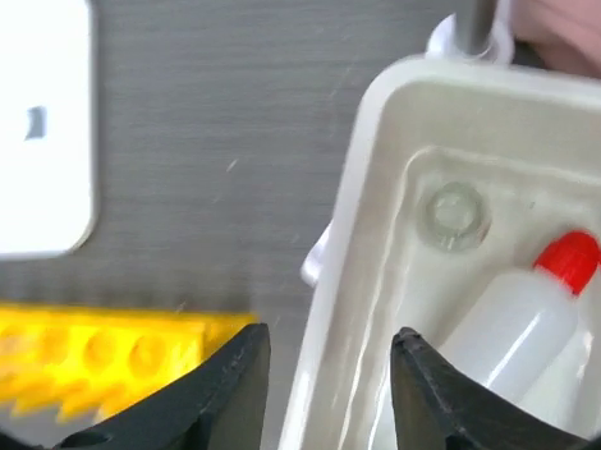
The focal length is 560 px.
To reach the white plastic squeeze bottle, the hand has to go right.
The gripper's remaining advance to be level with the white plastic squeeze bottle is 100 millimetres.
